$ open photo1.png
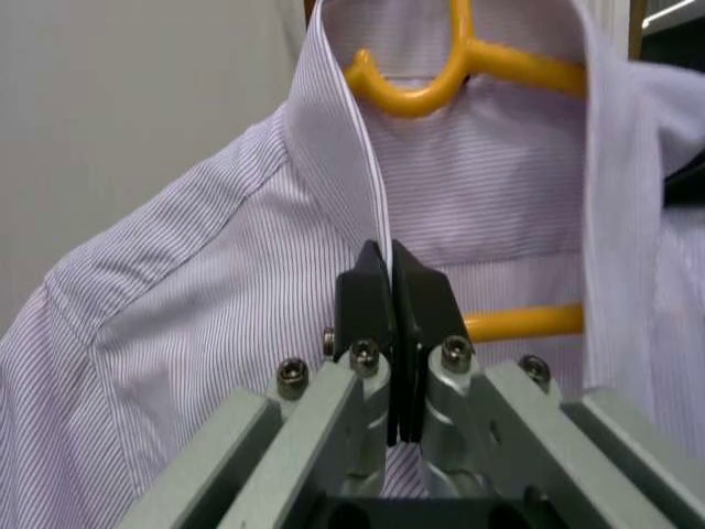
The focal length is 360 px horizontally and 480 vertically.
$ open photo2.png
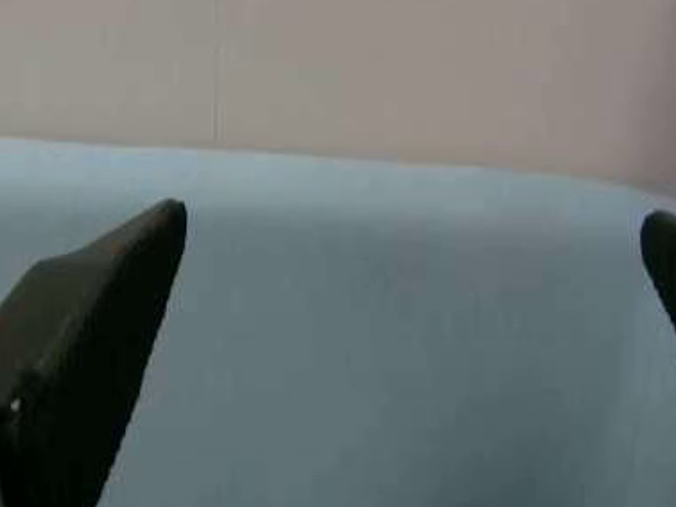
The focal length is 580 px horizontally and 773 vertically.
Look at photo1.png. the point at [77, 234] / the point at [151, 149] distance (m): 0.131
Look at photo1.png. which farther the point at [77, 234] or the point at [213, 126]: point at [213, 126]
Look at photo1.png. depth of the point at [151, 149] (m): 0.522
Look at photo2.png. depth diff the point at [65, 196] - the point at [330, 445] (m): -0.110
